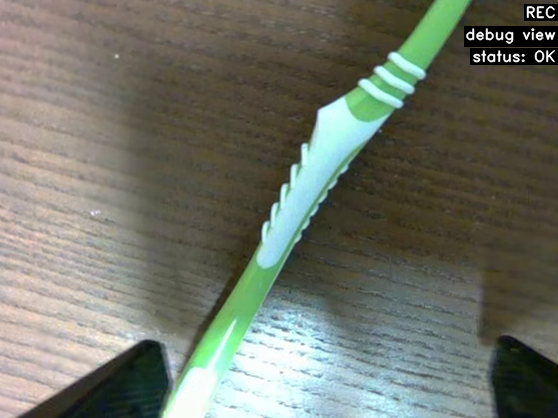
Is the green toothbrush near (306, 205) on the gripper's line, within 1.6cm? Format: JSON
{"estimate": false}
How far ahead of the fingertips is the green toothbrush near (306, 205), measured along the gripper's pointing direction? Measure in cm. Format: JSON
{"estimate_cm": 1.1}
